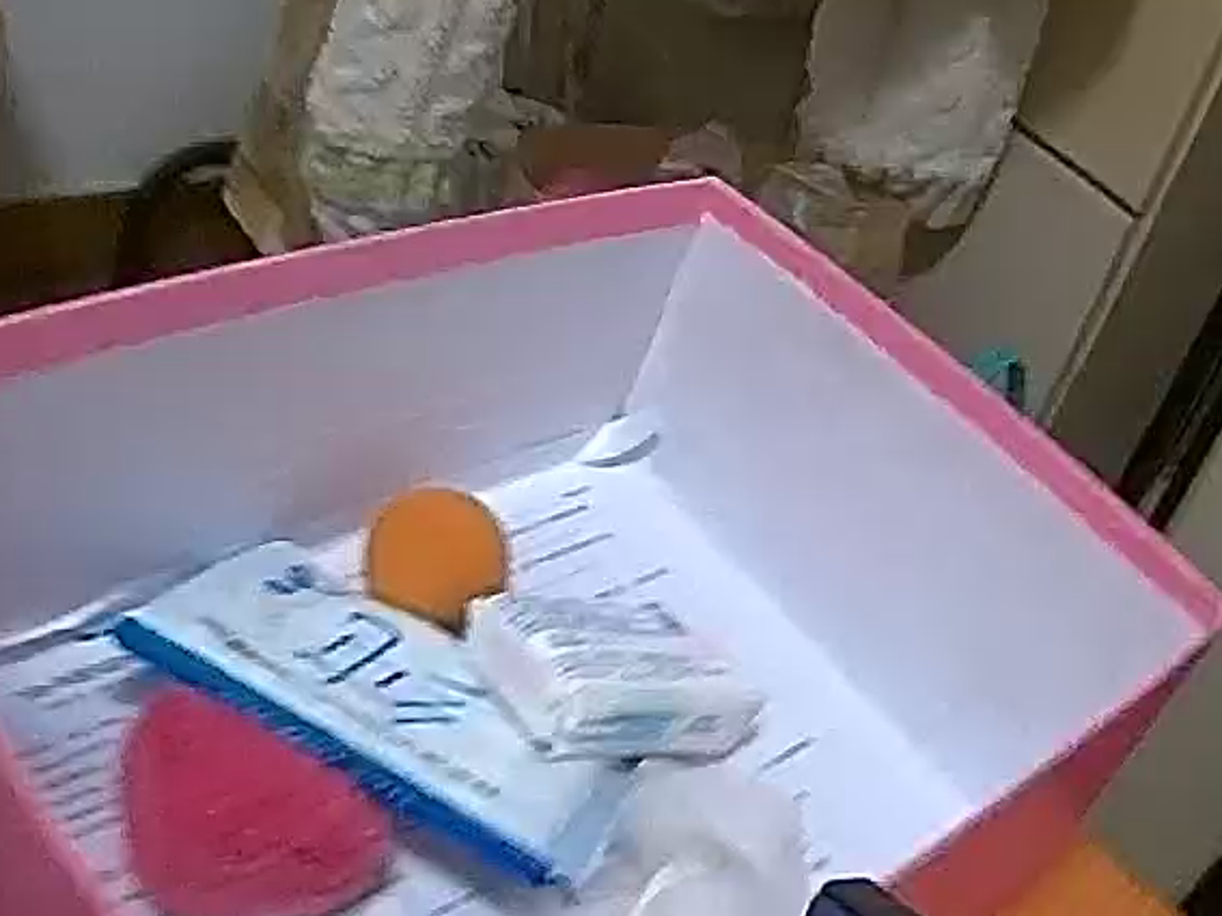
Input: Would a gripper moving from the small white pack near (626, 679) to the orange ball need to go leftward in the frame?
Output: Yes.
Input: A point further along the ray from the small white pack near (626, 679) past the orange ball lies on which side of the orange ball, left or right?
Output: Left.
